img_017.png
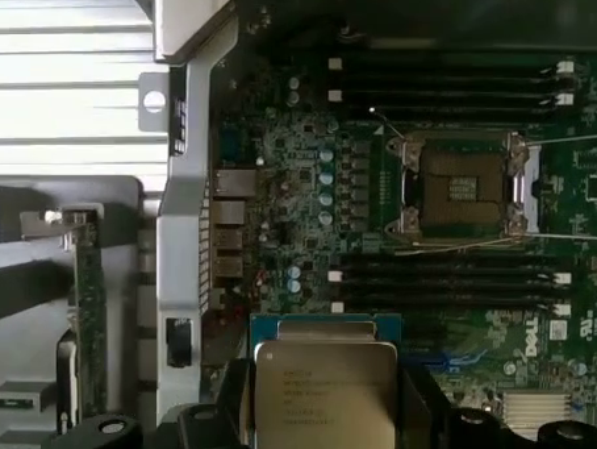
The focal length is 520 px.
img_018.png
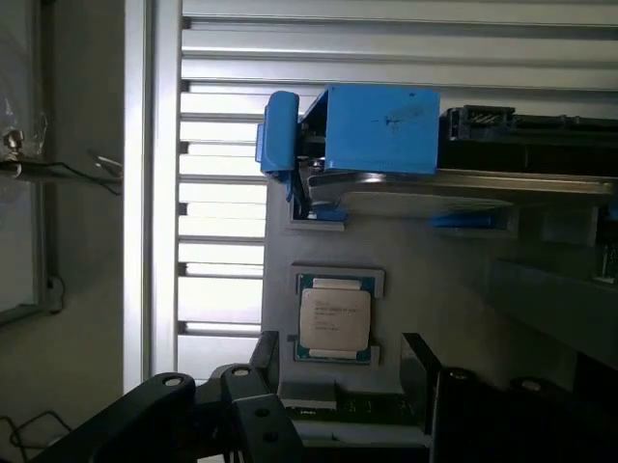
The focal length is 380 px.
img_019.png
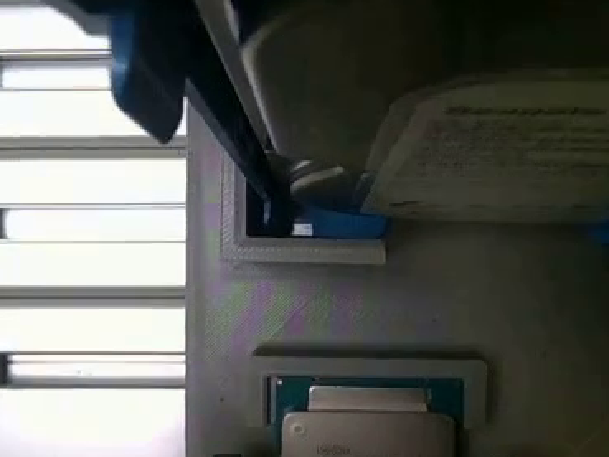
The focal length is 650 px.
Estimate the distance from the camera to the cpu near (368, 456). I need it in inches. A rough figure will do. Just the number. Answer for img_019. 6
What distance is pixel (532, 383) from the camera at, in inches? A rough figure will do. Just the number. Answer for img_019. 6
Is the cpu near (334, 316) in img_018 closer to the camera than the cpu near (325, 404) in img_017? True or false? false
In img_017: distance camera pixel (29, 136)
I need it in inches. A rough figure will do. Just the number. 14
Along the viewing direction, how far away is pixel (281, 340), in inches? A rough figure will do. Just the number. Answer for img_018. 10
